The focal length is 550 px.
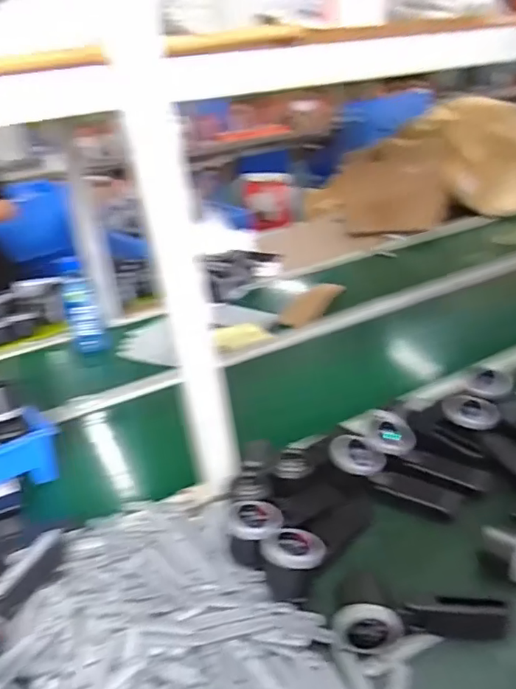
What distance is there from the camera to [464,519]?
65.9 cm

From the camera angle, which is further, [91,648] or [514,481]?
[514,481]

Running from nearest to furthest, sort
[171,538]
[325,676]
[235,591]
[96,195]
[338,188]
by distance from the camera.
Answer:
1. [325,676]
2. [235,591]
3. [171,538]
4. [96,195]
5. [338,188]

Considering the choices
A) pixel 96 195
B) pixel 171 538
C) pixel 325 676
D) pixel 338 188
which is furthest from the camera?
pixel 338 188

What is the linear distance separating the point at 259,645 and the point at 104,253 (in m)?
0.948

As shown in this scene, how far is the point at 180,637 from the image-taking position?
56.2cm

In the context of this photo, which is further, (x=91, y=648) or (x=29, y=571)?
(x=29, y=571)

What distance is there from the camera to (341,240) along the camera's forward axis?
1972mm

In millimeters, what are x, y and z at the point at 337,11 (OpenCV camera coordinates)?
(109, -458, 756)

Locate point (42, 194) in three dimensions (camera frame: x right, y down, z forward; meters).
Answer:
(-0.815, -0.567, 2.076)

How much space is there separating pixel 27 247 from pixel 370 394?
1482 millimetres

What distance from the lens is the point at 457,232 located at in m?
1.752

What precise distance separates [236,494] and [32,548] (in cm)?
24.5

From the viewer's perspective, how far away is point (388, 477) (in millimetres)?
722

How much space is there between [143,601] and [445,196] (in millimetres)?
1713

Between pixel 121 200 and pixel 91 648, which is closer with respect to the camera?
pixel 91 648

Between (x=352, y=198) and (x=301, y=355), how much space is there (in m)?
0.677

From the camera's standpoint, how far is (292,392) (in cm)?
243.3

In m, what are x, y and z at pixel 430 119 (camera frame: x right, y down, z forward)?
(0.676, -0.881, 2.149)

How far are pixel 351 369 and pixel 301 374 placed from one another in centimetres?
22.3

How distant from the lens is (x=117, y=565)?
0.654m

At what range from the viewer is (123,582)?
0.625 meters

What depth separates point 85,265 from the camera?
127.0cm
